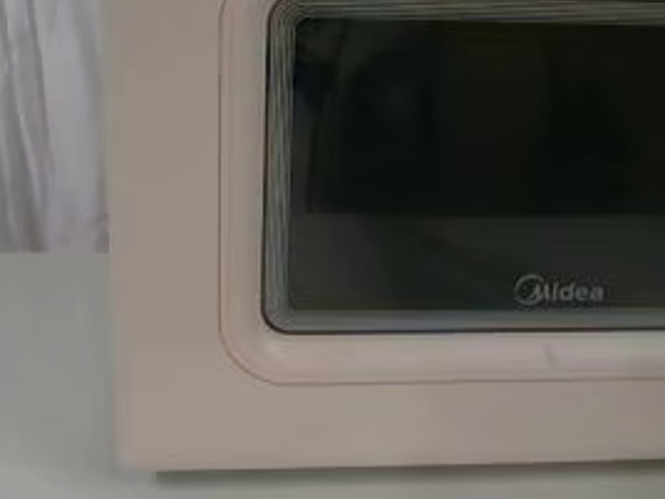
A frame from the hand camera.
Camera-wise, the spot at pixel (383, 117) or the spot at pixel (586, 415), which is closer? The spot at pixel (383, 117).
Do you think the spot at pixel (234, 48) or the spot at pixel (385, 301) is closer to the camera? The spot at pixel (234, 48).
Tell me the distance from the viewpoint to the door located at (581, 167). ~357 millimeters.
What's the distance from my viewpoint to the spot at pixel (169, 115)? ~325 millimeters.
Distance between the spot at pixel (234, 48) and the spot at pixel (385, 301) please ~111 millimeters.
Relative to the camera, is the spot at pixel (75, 415) farther off than the spot at pixel (385, 170)? Yes.
How much is the distance from the door located at (581, 167) to the spot at pixel (586, 415)? ~102 millimeters.
